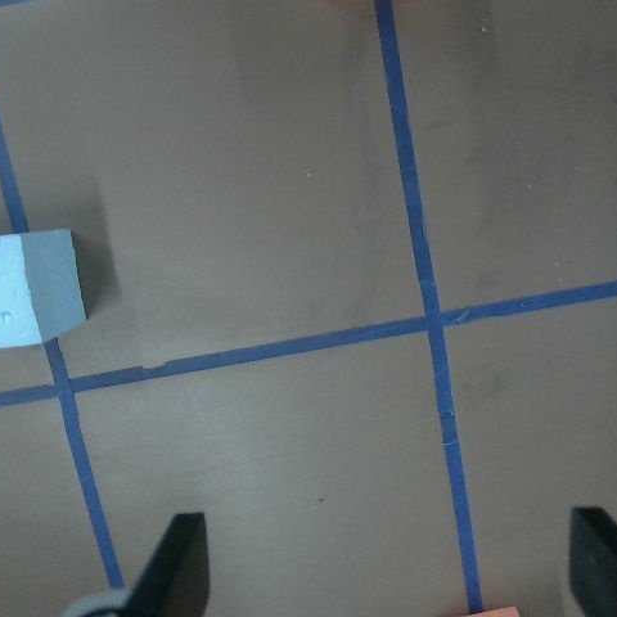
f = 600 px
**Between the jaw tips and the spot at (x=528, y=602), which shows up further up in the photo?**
The jaw tips

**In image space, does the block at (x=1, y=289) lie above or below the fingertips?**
Above

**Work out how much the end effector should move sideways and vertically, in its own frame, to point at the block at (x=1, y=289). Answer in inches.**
Left: 7.6 inches; up: 2.0 inches

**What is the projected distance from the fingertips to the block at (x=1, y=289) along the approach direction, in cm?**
About 16.6 centimetres

